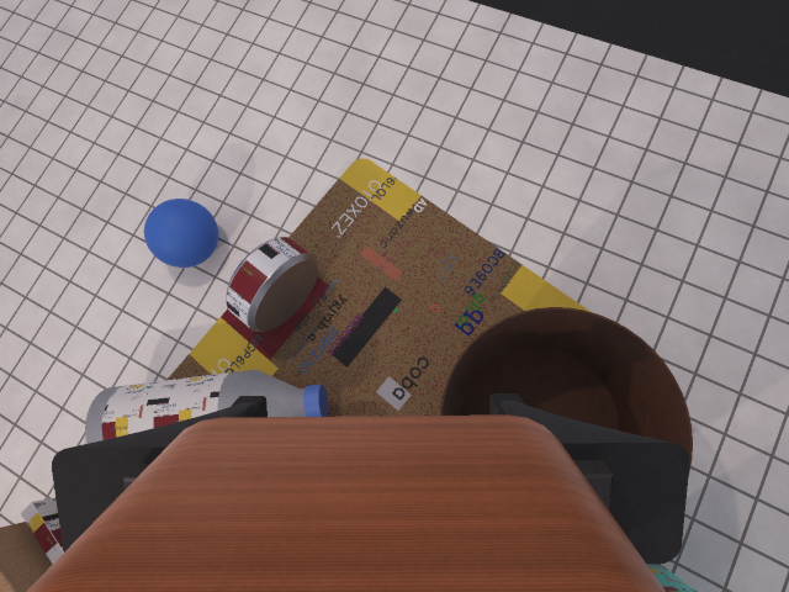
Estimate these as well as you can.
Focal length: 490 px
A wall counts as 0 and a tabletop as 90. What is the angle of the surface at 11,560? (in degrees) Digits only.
0
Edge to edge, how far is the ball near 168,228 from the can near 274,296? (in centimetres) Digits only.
6.4
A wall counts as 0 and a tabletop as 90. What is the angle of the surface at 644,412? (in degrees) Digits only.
7
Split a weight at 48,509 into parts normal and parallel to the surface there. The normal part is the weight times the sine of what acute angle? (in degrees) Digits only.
0
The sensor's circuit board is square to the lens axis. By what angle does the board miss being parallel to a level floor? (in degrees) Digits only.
16
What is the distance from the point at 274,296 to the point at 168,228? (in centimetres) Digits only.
12.3
